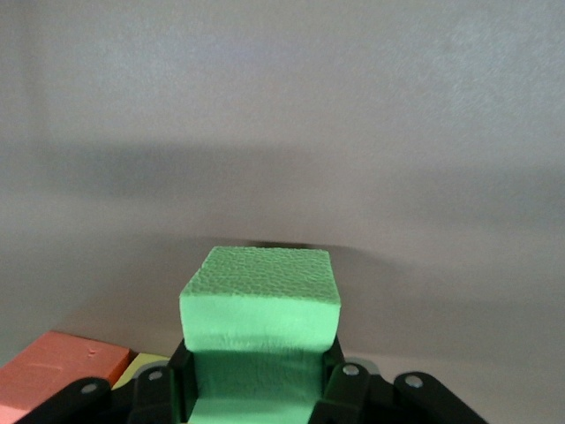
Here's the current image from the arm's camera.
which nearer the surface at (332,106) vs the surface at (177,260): the surface at (332,106)
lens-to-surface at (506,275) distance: 19.1 cm
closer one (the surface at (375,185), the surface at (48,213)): the surface at (375,185)
